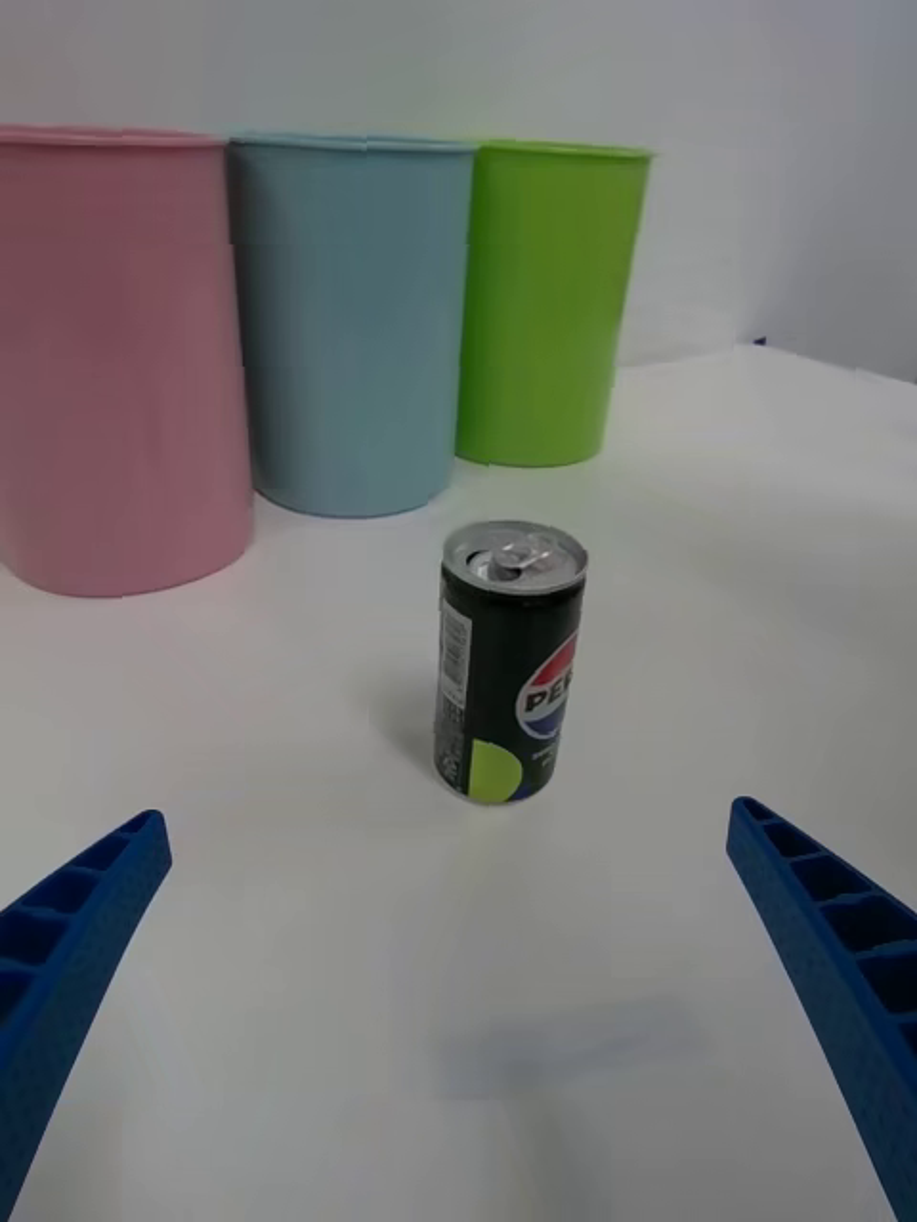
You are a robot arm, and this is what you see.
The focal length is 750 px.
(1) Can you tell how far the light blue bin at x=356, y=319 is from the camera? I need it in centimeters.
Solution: 44.5 centimeters.
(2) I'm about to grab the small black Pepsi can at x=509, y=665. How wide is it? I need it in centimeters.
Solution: 5.1 centimeters.
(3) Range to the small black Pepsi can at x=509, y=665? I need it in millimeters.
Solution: 265 millimeters.
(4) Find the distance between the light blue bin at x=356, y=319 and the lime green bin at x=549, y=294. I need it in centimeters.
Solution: 16.2 centimeters.
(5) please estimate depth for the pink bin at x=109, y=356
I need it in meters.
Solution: 0.358 meters.
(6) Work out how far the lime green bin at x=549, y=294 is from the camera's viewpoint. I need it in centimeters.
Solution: 53.2 centimeters.
